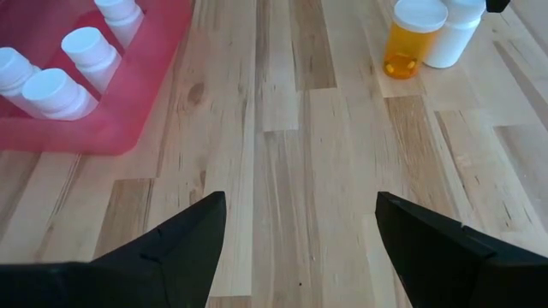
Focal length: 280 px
Q: Teleop check — nudging the hand 8.6 cm forward, would it still be short of the white pill bottle at (451, 39)? (yes/no)
A: Yes.
Q: Is the white cap at (419, 14) less than 15 cm away from the gripper tips or not? (yes/no)
A: No.
Q: Guess how far the red basket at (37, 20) is from the lens. (in cm)
A: 35.2 cm.
Q: what's the side-to-side gap from the fingers to the red basket
(in cm)
A: 31.9 cm to the left.
Q: The white pill bottle at (451, 39) — how much sideways and how much up or down to line up? (in cm)
A: 15.7 cm to the right / 6.7 cm up.
